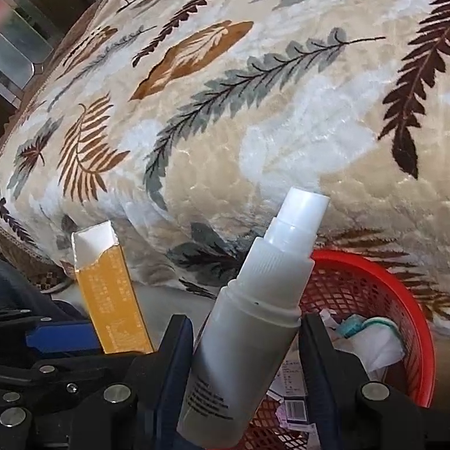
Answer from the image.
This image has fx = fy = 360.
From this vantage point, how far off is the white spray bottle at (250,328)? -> about 107 mm
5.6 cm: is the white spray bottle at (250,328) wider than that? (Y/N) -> N
